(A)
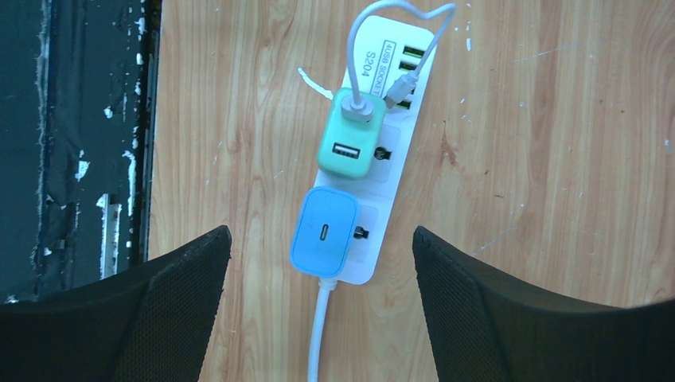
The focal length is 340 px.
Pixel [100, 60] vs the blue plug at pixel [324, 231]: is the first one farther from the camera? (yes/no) Yes
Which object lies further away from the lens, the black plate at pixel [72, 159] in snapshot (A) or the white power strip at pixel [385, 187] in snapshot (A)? I'd go with the black plate.
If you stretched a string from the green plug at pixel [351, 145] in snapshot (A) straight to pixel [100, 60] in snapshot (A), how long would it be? About 7.8 inches, straight-line.
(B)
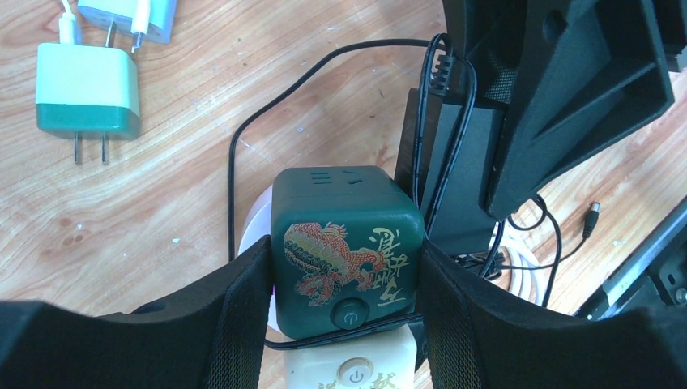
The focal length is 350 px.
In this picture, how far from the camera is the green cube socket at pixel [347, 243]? Roughly 4.8 inches.
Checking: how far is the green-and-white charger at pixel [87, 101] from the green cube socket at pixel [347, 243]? Close to 6.2 inches.
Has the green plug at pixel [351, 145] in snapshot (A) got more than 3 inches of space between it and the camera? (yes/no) Yes
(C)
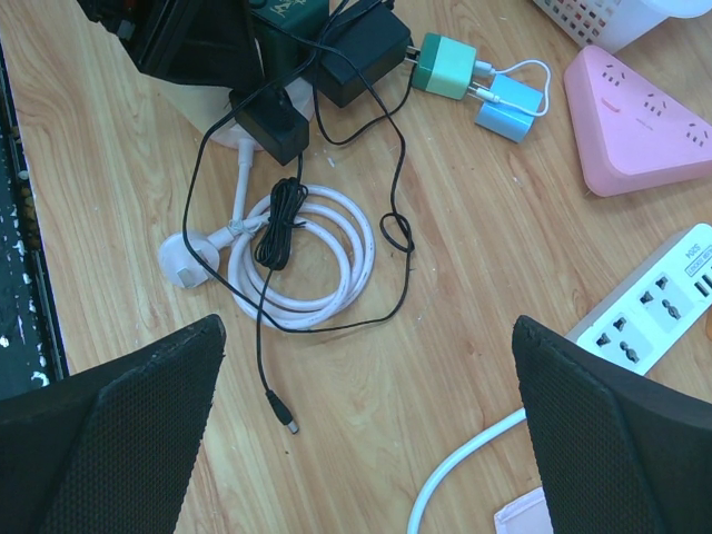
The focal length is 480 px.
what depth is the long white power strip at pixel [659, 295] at Close to 13.1 inches.
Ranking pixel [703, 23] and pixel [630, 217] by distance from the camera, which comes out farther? My answer is pixel [703, 23].
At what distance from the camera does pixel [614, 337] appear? 12.7 inches or so.
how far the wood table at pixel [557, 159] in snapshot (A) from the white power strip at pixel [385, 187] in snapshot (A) I'd say 5.0 inches.
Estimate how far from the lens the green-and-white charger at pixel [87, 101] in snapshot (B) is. About 6.9 inches.
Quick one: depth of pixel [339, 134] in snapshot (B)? 9.5 inches, roughly.
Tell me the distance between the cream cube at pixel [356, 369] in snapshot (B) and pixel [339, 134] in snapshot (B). I'd say 6.0 inches.
